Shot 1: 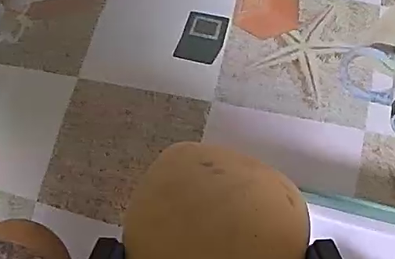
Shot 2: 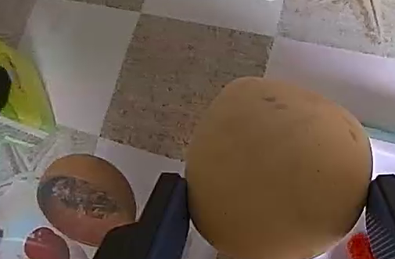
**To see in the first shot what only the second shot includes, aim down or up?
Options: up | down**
down

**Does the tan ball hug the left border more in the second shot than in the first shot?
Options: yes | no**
no

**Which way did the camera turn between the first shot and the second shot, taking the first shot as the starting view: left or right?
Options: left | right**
left

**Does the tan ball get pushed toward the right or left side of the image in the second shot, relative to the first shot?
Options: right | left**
right

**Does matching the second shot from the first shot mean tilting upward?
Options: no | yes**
no

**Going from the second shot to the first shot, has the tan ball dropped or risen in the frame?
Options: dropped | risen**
dropped

